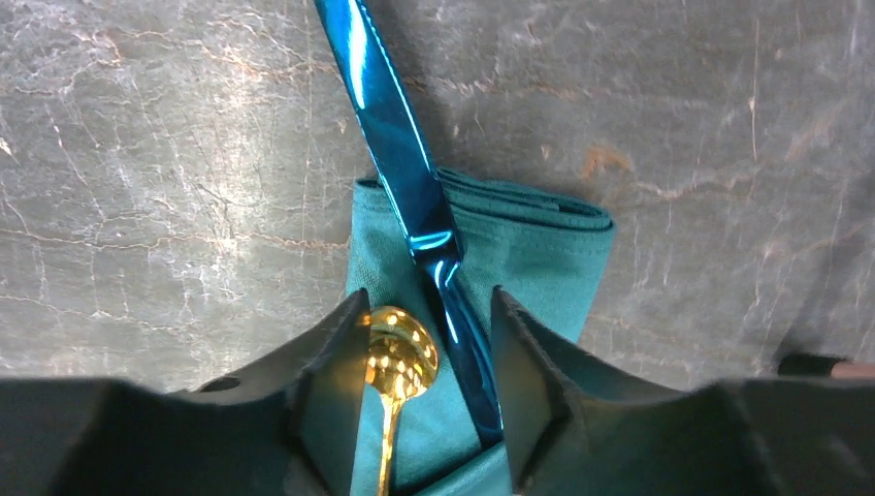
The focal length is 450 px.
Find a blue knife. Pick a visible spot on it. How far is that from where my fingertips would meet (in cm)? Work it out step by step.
Where the fingertips would meet: pixel (430, 300), depth ≈ 15.0 cm
Blue knife: pixel (384, 113), depth ≈ 14.4 cm
Ahead = object depth - fingertip depth = 14.4 - 15.0 = -0.6 cm
Right of the fingertips ≈ -1.5 cm
Down from the fingertips ≈ -6.1 cm
Distance = sqrt(ahead^2 + right^2 + down^2) = sqrt((-0.6)^2 + (-1.5)^2 + (-6.1)^2) = 6.3 cm
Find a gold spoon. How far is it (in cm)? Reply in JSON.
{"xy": [402, 351], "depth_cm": 16.8}
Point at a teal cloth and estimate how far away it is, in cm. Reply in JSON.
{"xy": [536, 235], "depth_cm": 15.5}
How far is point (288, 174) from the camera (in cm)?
16.1
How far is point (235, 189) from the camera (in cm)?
16.3
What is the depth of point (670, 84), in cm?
15.2
